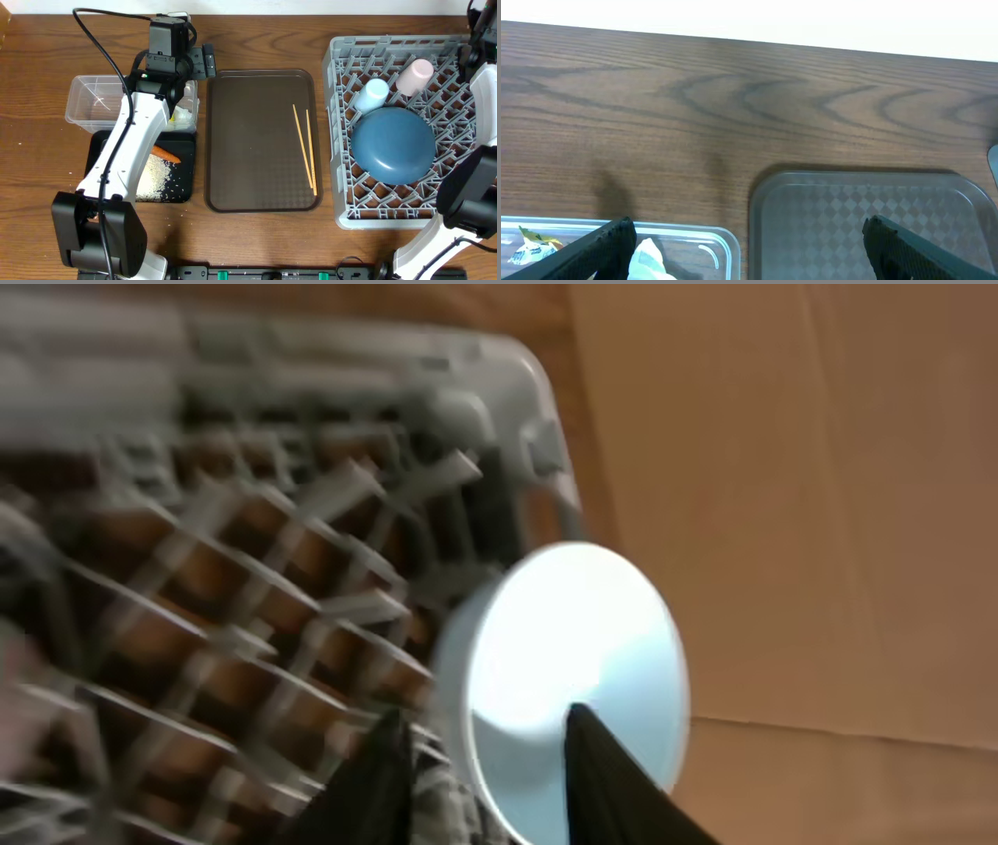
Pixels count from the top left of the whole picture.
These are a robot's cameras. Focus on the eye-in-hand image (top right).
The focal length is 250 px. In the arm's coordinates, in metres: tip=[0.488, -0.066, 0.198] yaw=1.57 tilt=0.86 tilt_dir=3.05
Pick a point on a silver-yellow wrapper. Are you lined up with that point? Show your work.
Silver-yellow wrapper: at (529, 248)
Going straight down, the gripper lands at: (731, 241)
Error right in the picture ≈ -0.201 m
Error up in the picture ≈ -0.010 m
Picture right, in the arm's axes = (cos(yaw), sin(yaw)) = (cos(1.57), sin(1.57)) = (0.001, 1.000)
Picture up, in the arm's axes = (-sin(yaw), cos(yaw)) = (-1.000, 0.001)
Move = error right × picture right + error up × picture up = -0.201 × (0.001, 1.000) + (-0.010) × (-1.000, 0.001) = (0.010, -0.201) m
New position = tip + move = (0.488, -0.066) + (0.010, -0.201) = (0.498, -0.267) m
Length of the move = √(0.010² + (-0.201)²) = 0.201 m
Lined up (within 0.02 m)? 0.201 ≥ 0.02, so no
